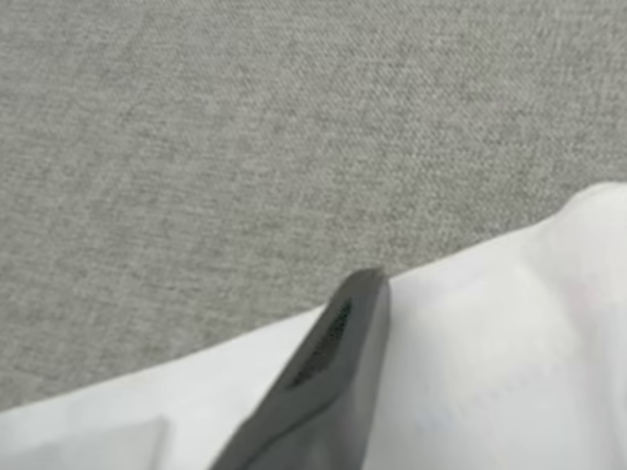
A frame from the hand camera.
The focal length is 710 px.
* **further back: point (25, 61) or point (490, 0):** Point (25, 61)
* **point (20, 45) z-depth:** 16.7cm
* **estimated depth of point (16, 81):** 16.2cm
